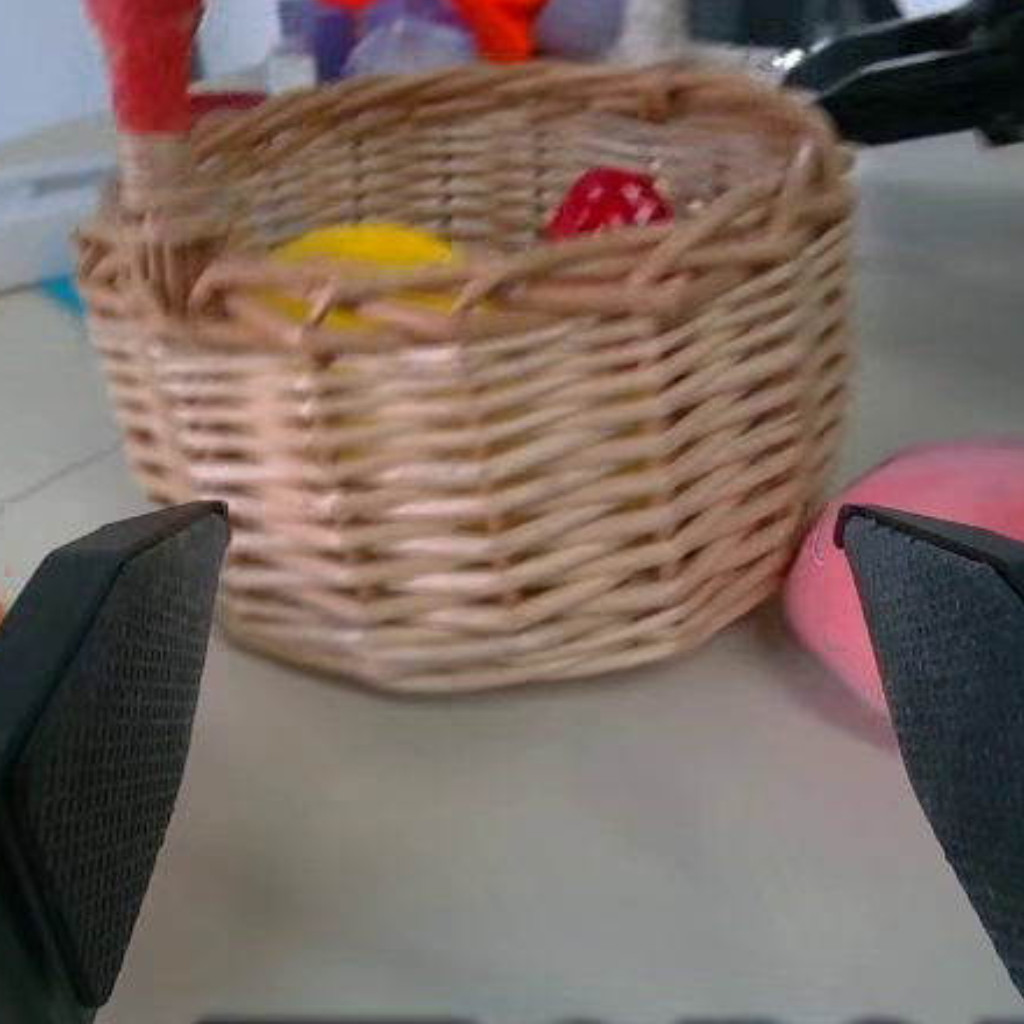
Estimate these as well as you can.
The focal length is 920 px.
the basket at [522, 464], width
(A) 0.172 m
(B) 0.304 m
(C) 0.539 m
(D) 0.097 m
A

